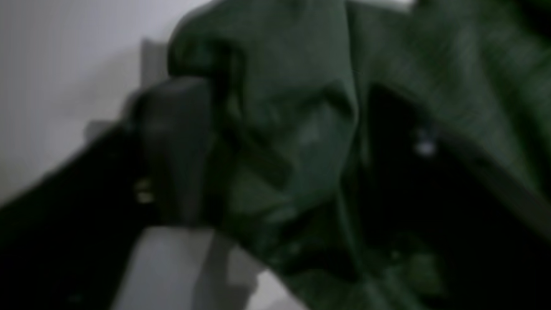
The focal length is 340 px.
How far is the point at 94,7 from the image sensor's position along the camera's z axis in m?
0.170

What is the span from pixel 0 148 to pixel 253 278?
15.5 cm

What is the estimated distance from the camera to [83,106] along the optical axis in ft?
0.595

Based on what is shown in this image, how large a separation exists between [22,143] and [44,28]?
0.208ft

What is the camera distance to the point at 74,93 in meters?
0.180

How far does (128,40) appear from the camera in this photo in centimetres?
17.2

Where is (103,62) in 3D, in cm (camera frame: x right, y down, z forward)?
(-8.9, -4.8, 17.6)

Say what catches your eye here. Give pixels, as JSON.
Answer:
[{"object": "t-shirt", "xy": [508, 65]}]

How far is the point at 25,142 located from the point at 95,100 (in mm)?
48

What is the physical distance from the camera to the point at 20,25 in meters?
0.175

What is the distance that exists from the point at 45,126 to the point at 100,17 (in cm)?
6.6

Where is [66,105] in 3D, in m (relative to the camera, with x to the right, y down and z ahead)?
(-0.111, -0.026, 0.182)

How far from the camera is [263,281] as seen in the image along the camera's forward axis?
174mm

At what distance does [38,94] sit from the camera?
18.2 cm

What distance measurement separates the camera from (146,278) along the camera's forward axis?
0.623 feet
